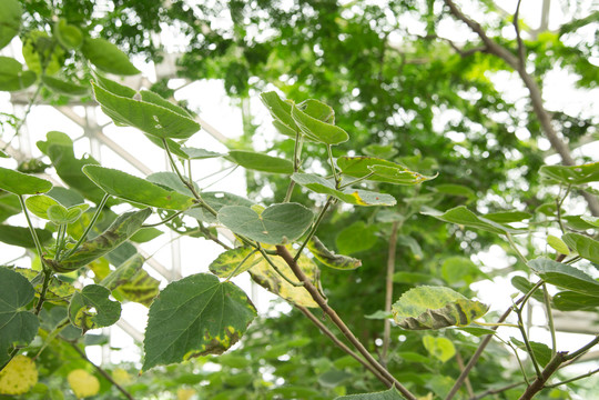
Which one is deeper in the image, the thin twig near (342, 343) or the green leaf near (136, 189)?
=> thin twig
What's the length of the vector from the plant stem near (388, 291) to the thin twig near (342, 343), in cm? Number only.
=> 49.1
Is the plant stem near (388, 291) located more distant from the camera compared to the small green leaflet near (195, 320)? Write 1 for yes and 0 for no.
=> 1
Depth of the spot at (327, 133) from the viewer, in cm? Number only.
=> 73.9
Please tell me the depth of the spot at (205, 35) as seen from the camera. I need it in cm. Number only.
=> 181.1
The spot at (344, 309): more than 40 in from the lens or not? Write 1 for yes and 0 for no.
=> 1
